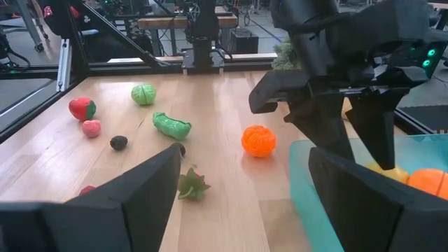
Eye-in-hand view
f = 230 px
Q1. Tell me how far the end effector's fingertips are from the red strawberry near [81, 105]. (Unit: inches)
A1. The gap is 17.1 inches.

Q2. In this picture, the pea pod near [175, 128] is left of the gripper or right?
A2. left

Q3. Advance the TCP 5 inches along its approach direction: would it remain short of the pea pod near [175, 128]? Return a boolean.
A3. true

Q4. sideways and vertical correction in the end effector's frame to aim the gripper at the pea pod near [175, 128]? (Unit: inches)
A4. It's 3.6 inches left and 3.3 inches down in the gripper's frame.

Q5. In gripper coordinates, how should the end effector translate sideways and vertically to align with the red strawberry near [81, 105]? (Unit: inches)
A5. Go 11.2 inches left and 2.5 inches down.

